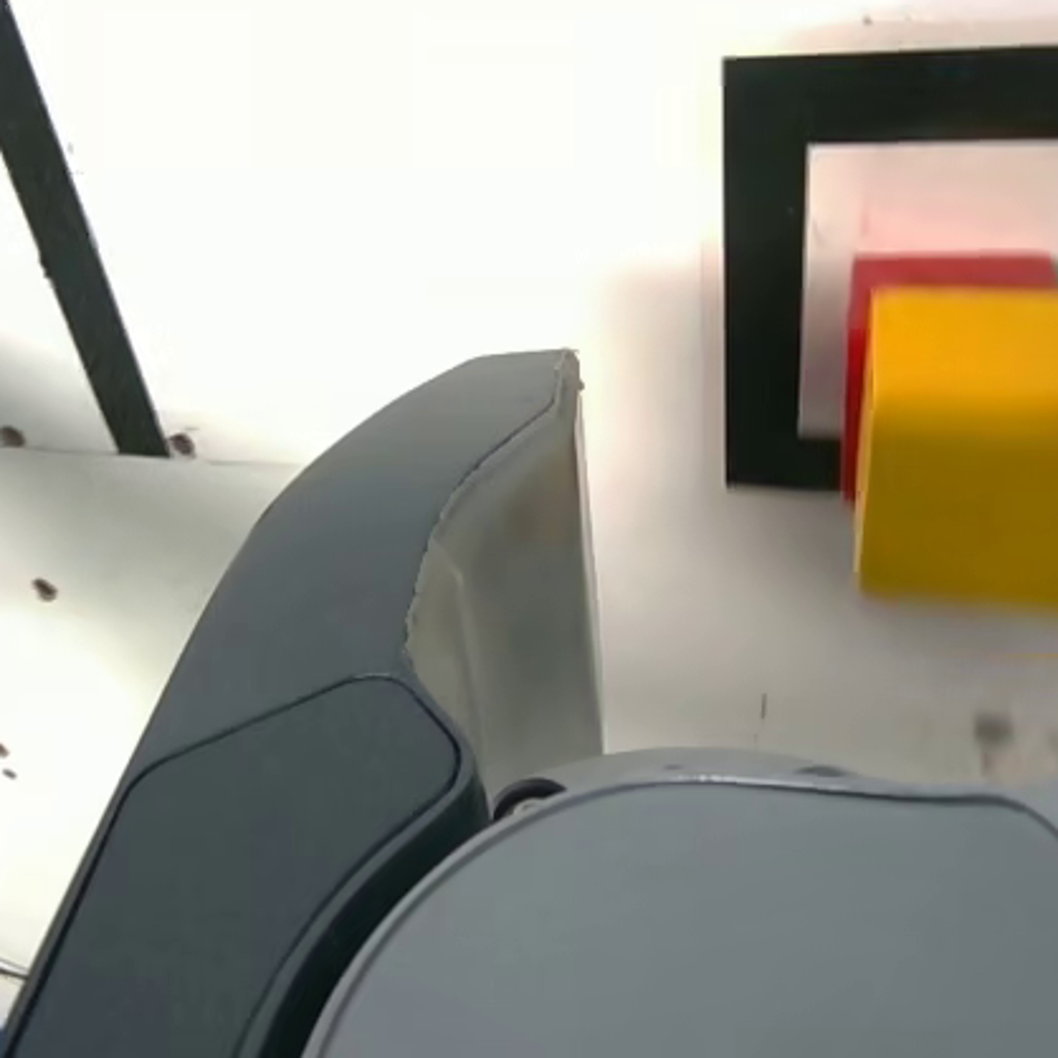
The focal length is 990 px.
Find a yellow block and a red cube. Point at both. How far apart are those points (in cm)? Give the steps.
Yellow block: at (1011, 411), depth ≈ 14.6 cm
Red cube: at (1006, 267), depth ≈ 20.4 cm
Offset in the image plane ≈ 4.1 cm
Depth offset = 20.4 − 14.6 = 5.8 cm
Straight-line distance = √(offset in the image plane² + depth offset²) = √(4.1² + 5.8²) = 7.1 cm
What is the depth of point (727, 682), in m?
0.29
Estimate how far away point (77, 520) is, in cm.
33.0
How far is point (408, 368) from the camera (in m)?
0.26
